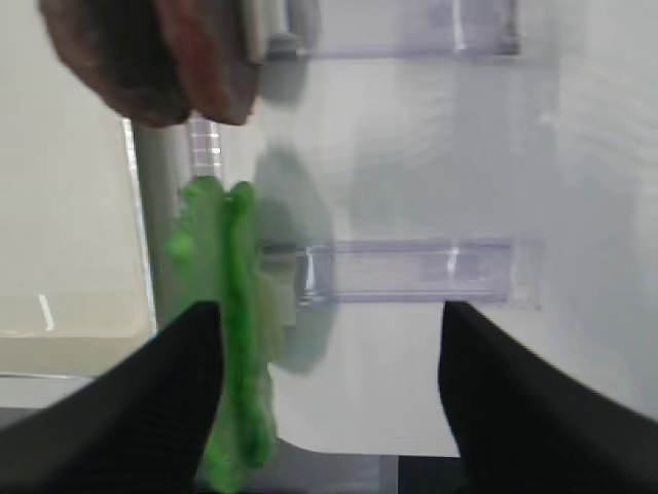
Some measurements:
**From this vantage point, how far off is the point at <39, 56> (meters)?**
0.247 m

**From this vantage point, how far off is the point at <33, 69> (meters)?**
0.249 m

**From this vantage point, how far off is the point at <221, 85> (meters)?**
0.176 m

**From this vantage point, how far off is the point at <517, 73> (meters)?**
0.242 m

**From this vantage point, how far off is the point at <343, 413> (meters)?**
0.294 m

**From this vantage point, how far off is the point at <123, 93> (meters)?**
0.184 m

